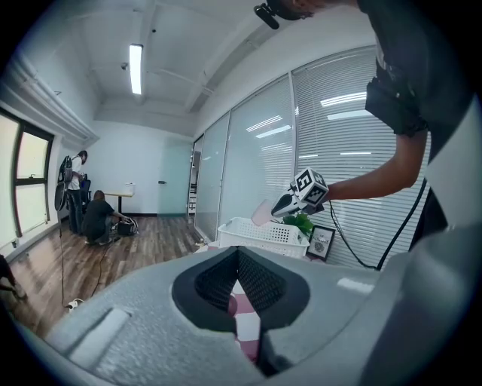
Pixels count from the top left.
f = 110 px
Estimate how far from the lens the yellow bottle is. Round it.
no yellow bottle in view

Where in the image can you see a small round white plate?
small round white plate not visible

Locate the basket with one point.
x=264, y=232

